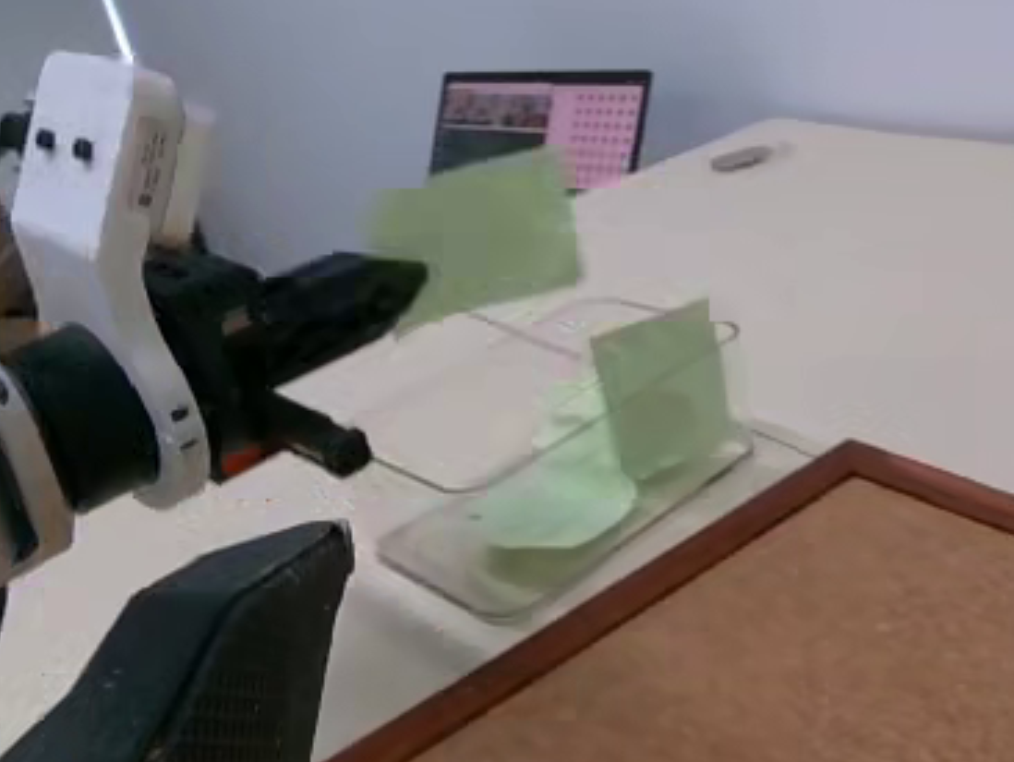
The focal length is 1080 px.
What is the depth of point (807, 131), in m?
0.867
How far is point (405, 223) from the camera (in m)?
0.347
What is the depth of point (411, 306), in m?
0.350
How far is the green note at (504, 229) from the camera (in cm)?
35.8
